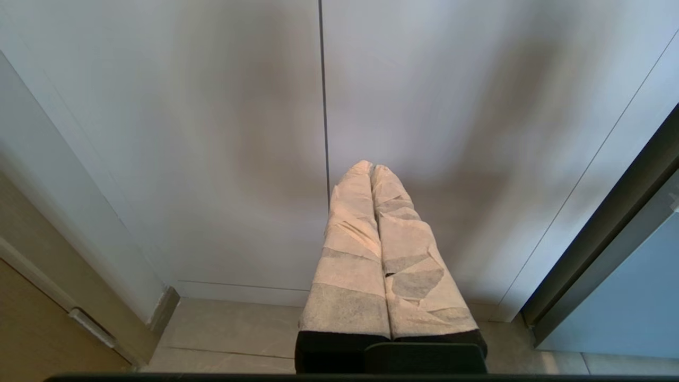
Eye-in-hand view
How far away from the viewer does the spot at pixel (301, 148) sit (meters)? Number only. 0.629
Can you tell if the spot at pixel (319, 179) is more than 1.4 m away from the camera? no
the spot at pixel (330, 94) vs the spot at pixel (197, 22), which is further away spot at pixel (330, 94)
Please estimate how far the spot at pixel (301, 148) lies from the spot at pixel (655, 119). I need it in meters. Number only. 0.580
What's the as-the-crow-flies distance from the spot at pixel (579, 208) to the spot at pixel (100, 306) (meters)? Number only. 1.038
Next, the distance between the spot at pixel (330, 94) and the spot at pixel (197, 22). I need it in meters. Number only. 0.211
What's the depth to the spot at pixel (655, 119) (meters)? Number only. 0.537
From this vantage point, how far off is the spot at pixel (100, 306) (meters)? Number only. 0.751
